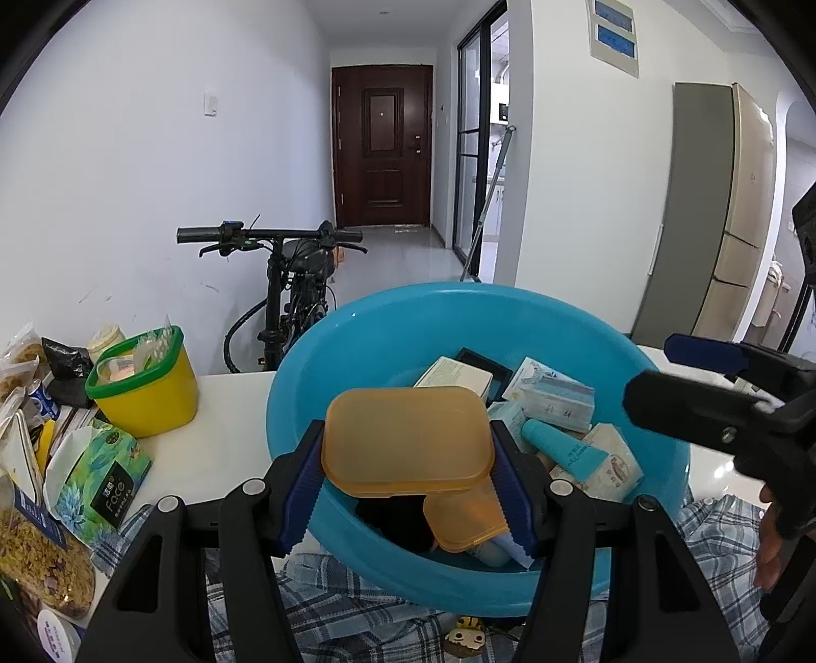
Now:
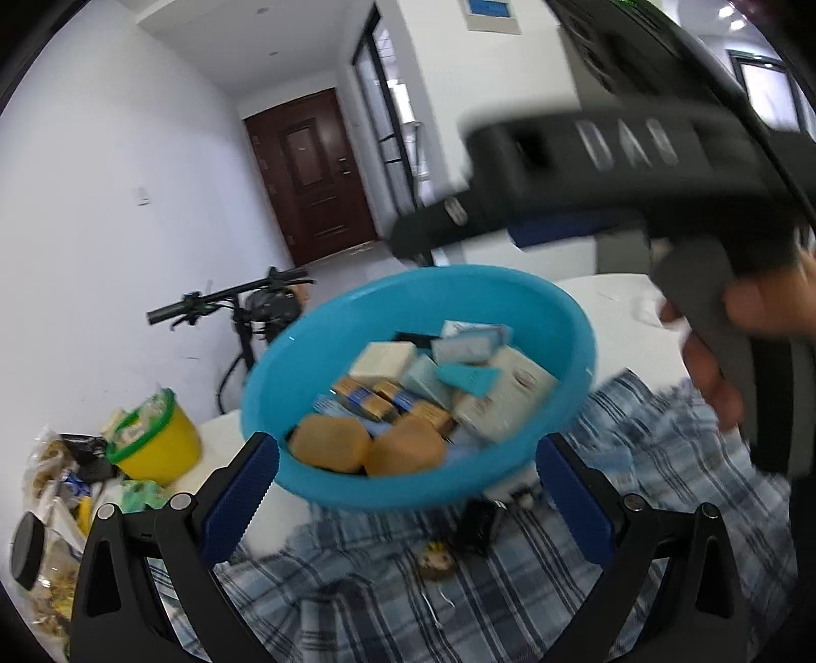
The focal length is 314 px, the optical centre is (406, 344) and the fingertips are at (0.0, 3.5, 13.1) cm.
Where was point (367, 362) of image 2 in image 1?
[437, 379]
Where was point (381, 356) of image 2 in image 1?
[453, 377]
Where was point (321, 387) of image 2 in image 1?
[367, 383]
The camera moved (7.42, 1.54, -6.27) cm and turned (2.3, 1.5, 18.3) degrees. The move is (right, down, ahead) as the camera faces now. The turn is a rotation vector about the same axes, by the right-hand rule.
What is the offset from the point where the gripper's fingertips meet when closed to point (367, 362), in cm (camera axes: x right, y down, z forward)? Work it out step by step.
Match in image 1: (437, 379)
Lens distortion: small
With the camera's turn undone = (437, 379) rotated by (-2.3, -1.5, -18.3) degrees = (440, 381)
Disparity in x = 440 - 367 = 73 px
Pixels from centre = 440 - 406 = 34 px
Depth = (focal length × move right - pixels from centre × move ahead) / disparity = (314 × 7.42 - 34 × (-6.27)) / 73 = (2329.88 - (-213.18)) / 73 = 2543.06 / 73 = 34.8 cm
Right of the camera = (x - centre x) × depth / focal length = (367 - 406) × 34.8 / 314 = -4.3 cm
Down from the camera = (y - centre y) × depth / focal length = (362 - 344) × 34.8 / 314 = 2.0 cm
From the fingertips = (right, down, depth) - fingertips = (-4.3, 2.0, 34.8) - (0.0, 3.5, 13.1) = (-4.3, -1.5, 21.7) cm
Would the fingertips close on that exact spot? no
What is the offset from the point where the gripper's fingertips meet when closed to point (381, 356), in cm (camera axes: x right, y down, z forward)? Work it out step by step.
Match in image 1: (453, 377)
Lens distortion: small
With the camera's turn undone = (453, 377) rotated by (-2.3, -1.5, -18.3) degrees = (455, 374)
Disparity in x = 455 - 381 = 74 px
Pixels from centre = 455 - 406 = 49 px
Depth = (focal length × move right - pixels from centre × move ahead) / disparity = (314 × 7.42 - 49 × (-6.27)) / 74 = (2329.88 - (-307.23)) / 74 = 2637.11 / 74 = 35.6 cm
Right of the camera = (x - centre x) × depth / focal length = (381 - 406) × 35.6 / 314 = -2.8 cm
Down from the camera = (y - centre y) × depth / focal length = (356 - 344) × 35.6 / 314 = 1.4 cm
From the fingertips = (right, down, depth) - fingertips = (-2.8, 1.4, 35.6) - (0.0, 3.5, 13.1) = (-2.8, -2.1, 22.5) cm
Would the fingertips close on that exact spot? no
